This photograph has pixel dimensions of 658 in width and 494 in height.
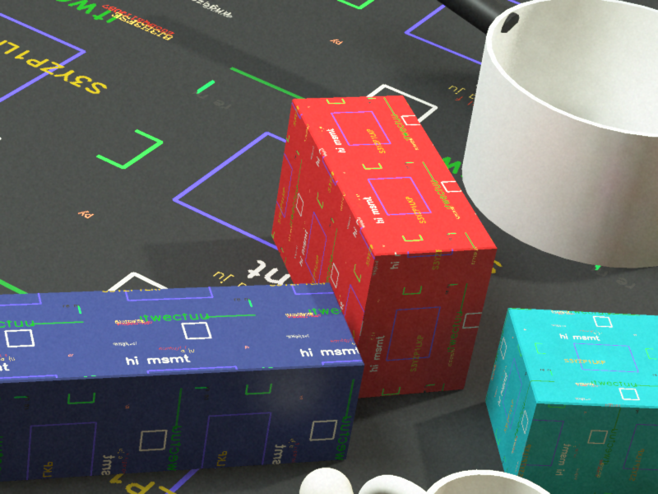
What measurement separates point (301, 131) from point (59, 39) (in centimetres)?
28.7

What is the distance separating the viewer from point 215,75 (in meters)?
1.268

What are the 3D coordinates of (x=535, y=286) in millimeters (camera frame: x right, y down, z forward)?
(121, 24, 1119)

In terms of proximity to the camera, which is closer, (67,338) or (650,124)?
(67,338)

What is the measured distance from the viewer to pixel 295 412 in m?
0.939

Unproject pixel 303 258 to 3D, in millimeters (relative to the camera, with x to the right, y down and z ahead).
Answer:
(-14, 7, 1065)

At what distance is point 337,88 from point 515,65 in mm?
124

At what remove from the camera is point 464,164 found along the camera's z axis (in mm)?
1205

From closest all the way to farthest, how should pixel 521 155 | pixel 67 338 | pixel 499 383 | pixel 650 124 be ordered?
1. pixel 67 338
2. pixel 499 383
3. pixel 521 155
4. pixel 650 124

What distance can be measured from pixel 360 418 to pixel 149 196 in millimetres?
224

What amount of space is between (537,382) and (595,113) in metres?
0.378

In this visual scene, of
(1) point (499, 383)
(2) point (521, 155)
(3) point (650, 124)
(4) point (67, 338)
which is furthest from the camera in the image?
(3) point (650, 124)

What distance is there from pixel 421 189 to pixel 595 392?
149 mm

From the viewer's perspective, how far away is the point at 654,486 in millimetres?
967

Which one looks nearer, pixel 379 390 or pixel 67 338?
pixel 67 338

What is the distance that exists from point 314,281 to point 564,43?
0.295 meters

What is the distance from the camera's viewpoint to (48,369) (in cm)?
89.3

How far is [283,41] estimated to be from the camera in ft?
4.330

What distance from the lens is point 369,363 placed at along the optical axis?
0.996m

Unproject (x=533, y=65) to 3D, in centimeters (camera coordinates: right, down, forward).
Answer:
(13.4, -11.9, 124.2)

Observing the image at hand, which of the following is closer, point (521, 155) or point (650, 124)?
point (521, 155)

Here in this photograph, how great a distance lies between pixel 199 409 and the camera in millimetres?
922

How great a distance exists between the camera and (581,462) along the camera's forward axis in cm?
95.2
